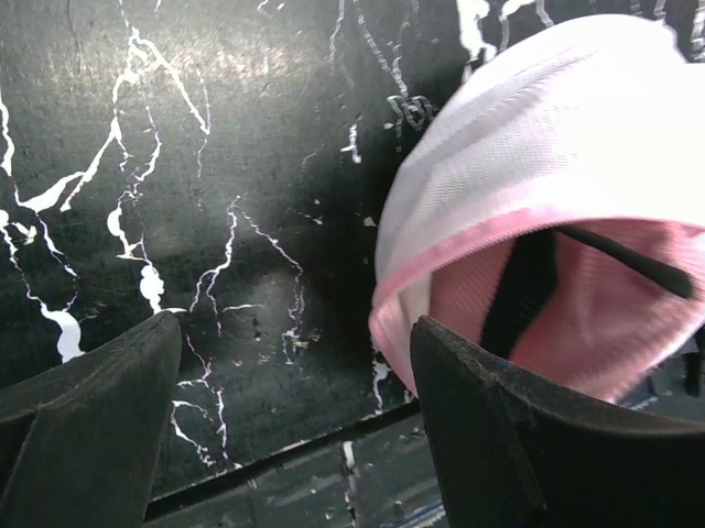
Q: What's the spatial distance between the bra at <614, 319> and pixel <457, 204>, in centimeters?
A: 5.2 cm
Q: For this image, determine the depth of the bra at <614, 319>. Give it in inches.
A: 5.3 in
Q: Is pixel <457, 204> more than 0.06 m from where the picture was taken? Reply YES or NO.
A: YES
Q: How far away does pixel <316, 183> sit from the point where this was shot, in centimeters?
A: 20.0 cm
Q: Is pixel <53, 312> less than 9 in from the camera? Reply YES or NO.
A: YES
